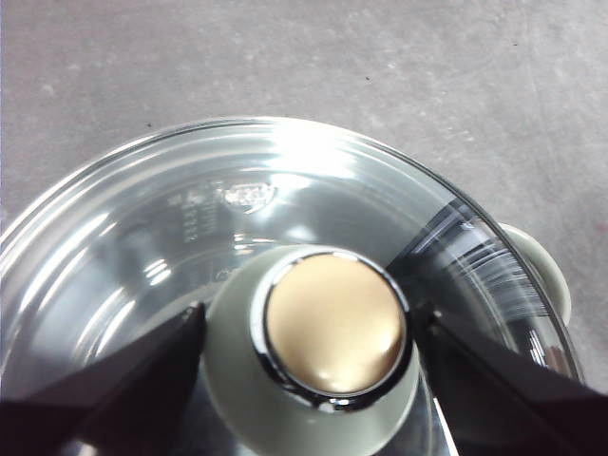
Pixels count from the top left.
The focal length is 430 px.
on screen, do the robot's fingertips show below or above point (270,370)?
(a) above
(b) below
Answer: a
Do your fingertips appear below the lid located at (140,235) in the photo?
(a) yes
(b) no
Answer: a
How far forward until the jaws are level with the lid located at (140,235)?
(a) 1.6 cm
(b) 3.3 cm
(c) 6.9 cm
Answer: c
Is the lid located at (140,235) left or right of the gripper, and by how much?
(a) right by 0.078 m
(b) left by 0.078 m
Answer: b
